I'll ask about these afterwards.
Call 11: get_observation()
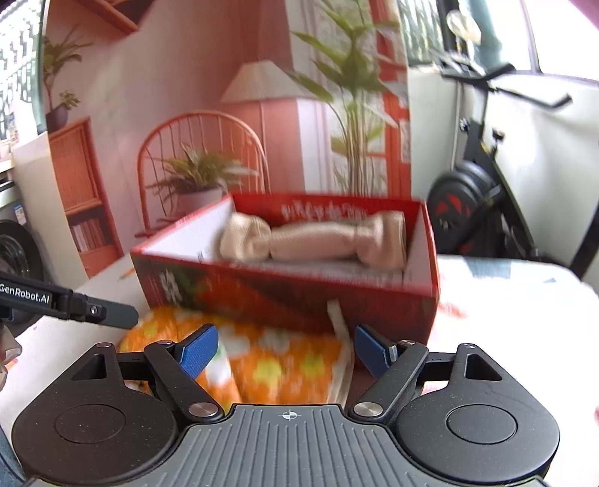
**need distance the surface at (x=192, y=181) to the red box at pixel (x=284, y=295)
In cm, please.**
72.4 centimetres

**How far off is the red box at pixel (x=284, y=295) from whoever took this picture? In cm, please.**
21.6 centimetres

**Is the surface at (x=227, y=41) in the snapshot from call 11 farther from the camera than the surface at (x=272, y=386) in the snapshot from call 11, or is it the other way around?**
the surface at (x=227, y=41) in the snapshot from call 11

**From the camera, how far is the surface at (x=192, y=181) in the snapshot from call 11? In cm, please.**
81.8 centimetres

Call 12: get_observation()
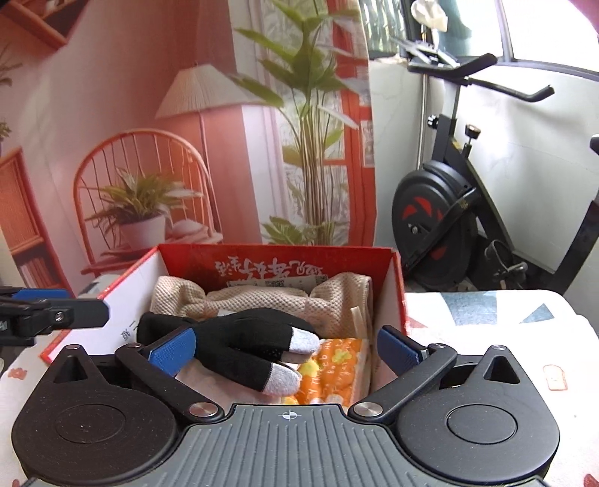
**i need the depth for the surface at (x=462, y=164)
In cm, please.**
74.3 centimetres

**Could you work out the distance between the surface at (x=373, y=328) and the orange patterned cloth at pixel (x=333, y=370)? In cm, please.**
8.2 centimetres

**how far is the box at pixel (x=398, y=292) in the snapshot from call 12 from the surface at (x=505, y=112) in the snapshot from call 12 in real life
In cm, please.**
104.5 centimetres

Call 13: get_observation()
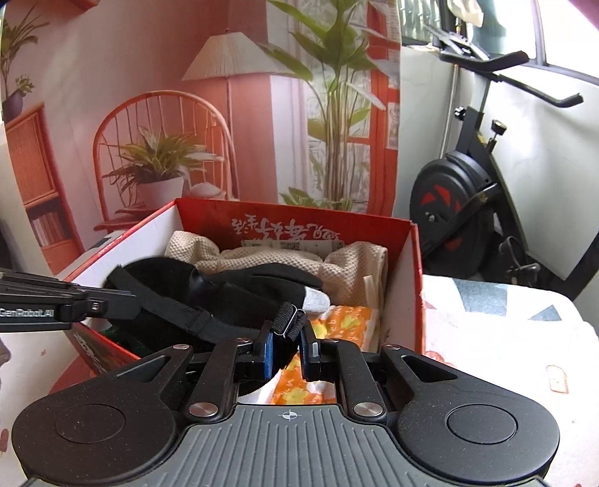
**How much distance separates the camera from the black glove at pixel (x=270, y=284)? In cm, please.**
24.2 centimetres

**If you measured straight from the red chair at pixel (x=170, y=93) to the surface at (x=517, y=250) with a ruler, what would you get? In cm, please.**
95.8 centimetres

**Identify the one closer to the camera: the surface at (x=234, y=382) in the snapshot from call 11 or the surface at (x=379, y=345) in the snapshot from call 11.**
the surface at (x=379, y=345) in the snapshot from call 11

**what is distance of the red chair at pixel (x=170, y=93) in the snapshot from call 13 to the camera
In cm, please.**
58.4 centimetres

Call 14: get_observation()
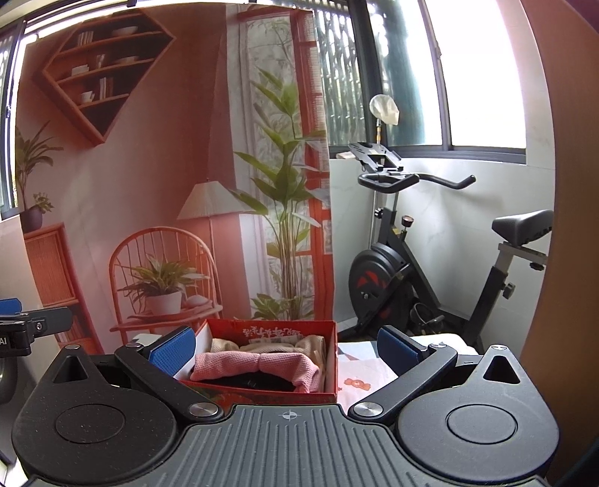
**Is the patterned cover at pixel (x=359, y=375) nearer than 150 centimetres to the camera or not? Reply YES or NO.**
YES

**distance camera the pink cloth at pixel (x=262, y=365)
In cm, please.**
49.9 centimetres

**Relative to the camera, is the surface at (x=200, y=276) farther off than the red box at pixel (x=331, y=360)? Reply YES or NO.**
YES

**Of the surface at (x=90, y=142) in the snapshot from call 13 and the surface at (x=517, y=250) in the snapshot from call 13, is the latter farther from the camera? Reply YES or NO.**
NO

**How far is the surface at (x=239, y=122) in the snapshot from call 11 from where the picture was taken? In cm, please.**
75.4 centimetres

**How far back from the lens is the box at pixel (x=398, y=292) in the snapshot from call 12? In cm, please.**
22.3 centimetres

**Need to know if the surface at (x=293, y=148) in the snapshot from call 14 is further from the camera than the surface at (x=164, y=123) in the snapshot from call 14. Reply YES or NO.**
YES

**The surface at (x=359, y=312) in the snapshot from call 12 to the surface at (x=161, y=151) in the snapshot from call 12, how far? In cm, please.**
64.5 centimetres

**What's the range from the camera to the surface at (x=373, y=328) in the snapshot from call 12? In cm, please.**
28.1 centimetres

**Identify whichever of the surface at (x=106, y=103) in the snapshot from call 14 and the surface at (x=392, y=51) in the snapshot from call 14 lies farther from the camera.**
the surface at (x=392, y=51) in the snapshot from call 14

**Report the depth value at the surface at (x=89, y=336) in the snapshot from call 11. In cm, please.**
34.9 centimetres

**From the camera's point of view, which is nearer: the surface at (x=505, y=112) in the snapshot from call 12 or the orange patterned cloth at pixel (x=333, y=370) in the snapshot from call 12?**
the orange patterned cloth at pixel (x=333, y=370) in the snapshot from call 12

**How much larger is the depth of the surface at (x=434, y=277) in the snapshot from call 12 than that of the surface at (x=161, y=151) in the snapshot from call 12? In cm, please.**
36.7 centimetres

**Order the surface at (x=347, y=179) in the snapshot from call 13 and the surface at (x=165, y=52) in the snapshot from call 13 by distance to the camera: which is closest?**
the surface at (x=165, y=52) in the snapshot from call 13

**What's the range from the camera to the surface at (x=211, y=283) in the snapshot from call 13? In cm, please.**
24.1 centimetres

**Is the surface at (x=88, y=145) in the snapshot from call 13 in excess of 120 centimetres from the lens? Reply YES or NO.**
NO

